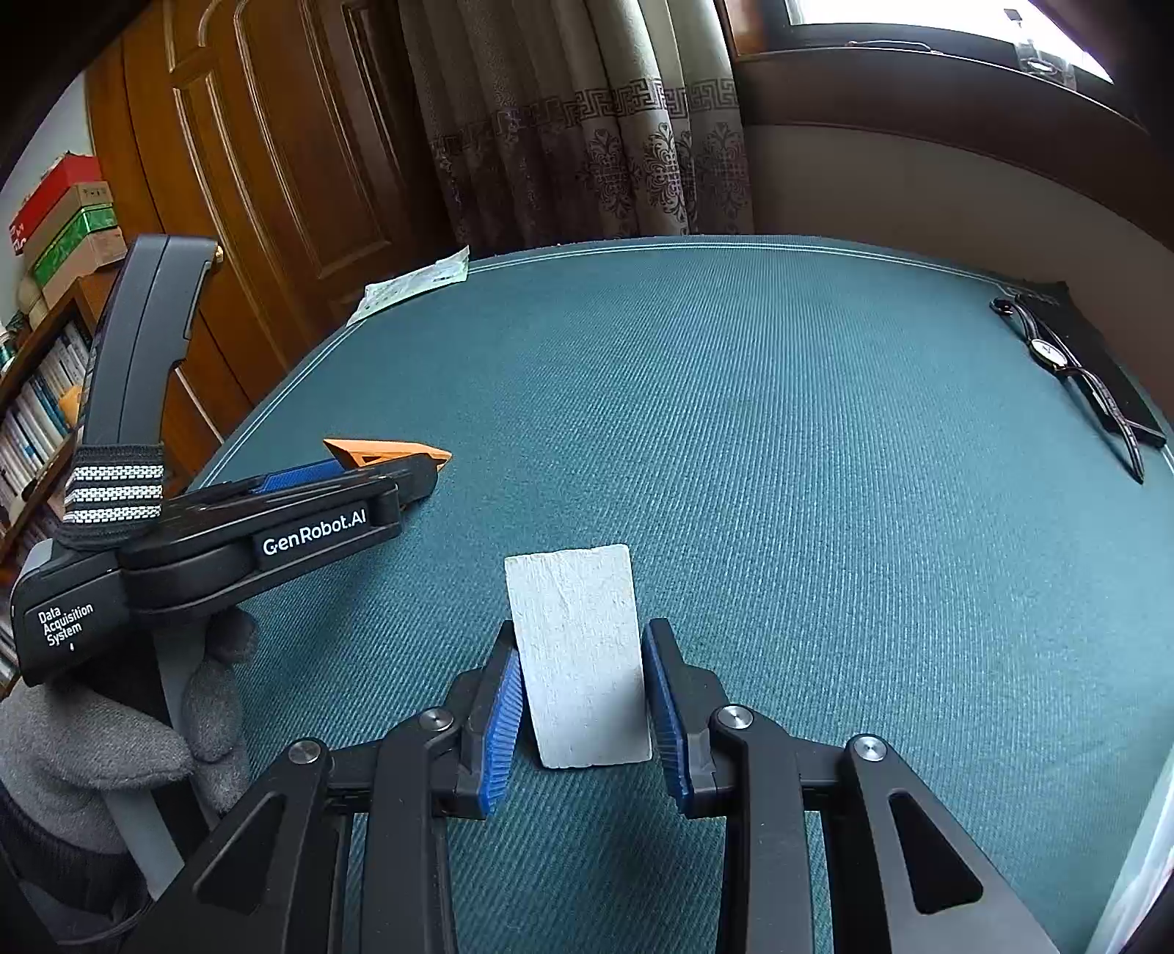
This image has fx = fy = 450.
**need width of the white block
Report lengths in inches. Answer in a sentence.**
That'd be about 1.1 inches.

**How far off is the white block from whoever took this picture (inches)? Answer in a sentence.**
It's 4.0 inches away.

